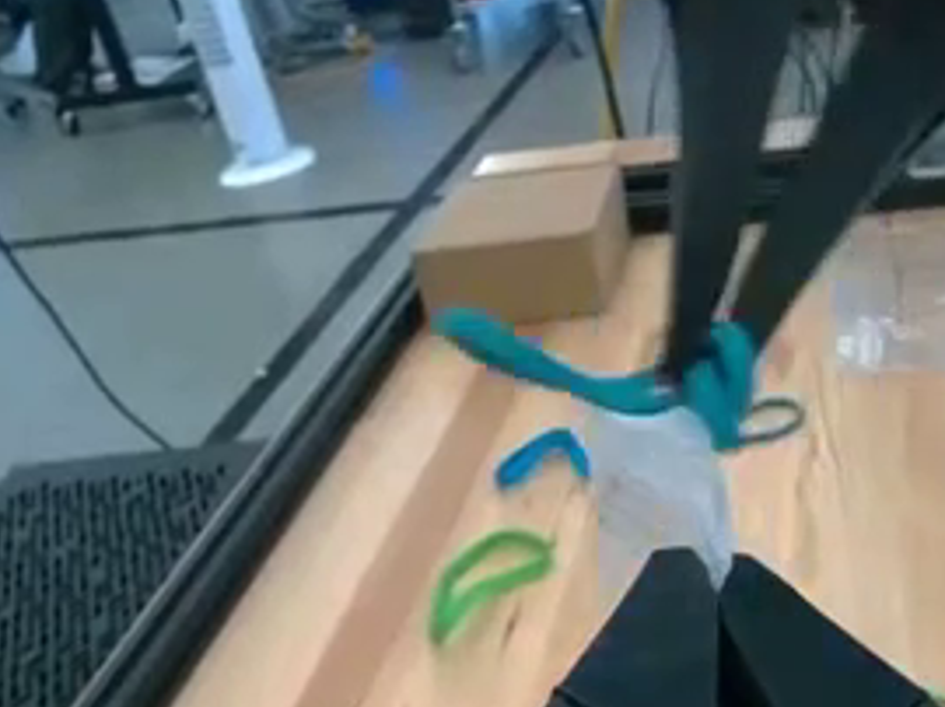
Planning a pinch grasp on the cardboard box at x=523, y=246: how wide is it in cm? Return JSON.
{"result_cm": 12.5}
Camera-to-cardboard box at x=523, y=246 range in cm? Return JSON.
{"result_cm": 62.0}
